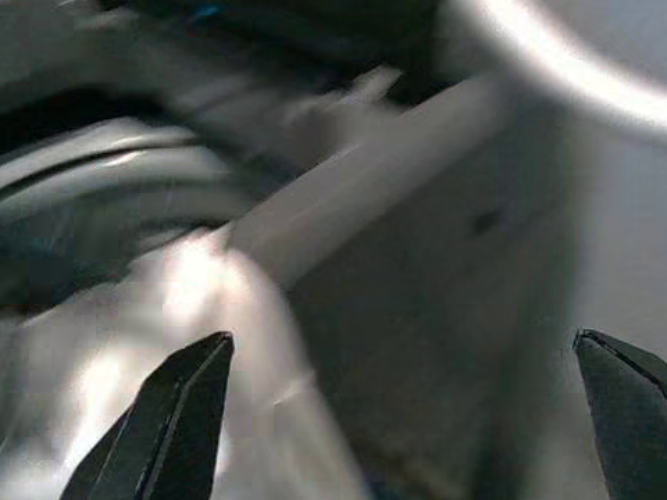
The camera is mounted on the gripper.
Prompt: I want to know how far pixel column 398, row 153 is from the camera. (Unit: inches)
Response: 10.0

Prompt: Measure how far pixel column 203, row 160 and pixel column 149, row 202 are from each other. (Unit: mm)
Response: 76

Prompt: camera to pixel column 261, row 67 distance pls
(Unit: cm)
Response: 36.9

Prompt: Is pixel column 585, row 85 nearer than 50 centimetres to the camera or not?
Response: Yes.

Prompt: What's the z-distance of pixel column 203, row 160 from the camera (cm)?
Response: 54.9

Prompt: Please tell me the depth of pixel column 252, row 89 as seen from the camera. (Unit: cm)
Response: 38.4

